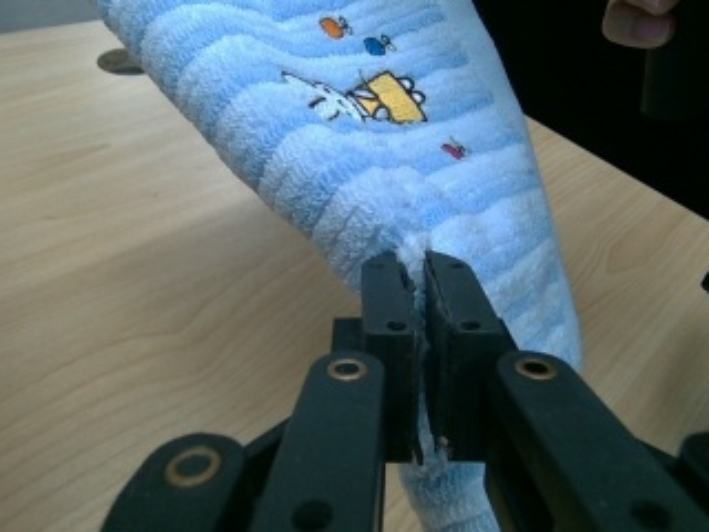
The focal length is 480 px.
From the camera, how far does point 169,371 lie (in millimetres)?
216

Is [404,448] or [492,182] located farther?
[492,182]

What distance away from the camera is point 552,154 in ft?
1.258

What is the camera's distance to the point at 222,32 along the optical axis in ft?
0.401

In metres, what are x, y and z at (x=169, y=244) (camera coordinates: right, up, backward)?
(-0.102, 0.012, -0.266)

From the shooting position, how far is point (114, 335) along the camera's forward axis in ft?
0.737

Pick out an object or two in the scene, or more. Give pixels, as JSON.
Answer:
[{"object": "cloth", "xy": [368, 142]}]

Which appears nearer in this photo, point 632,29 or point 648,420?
point 632,29

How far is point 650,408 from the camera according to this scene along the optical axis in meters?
0.233

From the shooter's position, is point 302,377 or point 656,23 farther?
point 302,377

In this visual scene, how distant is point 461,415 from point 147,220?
0.803 feet

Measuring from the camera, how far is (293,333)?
0.238 metres

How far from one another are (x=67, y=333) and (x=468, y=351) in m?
0.209

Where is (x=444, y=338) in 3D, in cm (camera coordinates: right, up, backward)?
(1.6, -1.2, -8.3)

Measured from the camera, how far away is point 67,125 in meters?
0.328

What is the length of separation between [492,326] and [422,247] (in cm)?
4.4

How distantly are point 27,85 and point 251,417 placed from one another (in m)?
0.315

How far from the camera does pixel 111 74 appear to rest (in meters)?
0.378
